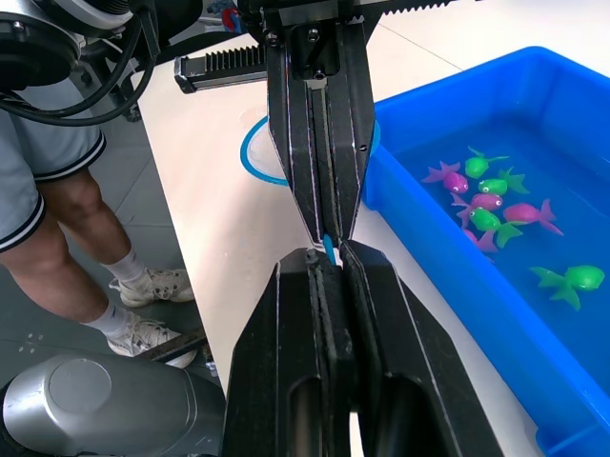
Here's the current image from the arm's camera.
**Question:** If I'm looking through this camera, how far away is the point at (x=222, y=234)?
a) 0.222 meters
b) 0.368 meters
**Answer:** b)

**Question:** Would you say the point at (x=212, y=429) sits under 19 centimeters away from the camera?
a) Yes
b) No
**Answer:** b)

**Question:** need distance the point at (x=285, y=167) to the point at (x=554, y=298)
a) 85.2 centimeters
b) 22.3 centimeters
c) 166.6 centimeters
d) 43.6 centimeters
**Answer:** b)

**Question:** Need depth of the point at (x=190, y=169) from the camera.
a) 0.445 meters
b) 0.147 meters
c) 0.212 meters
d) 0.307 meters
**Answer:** a)

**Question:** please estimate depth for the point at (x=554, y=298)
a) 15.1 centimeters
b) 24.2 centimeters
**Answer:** b)

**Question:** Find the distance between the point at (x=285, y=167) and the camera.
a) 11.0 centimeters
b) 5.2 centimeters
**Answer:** a)

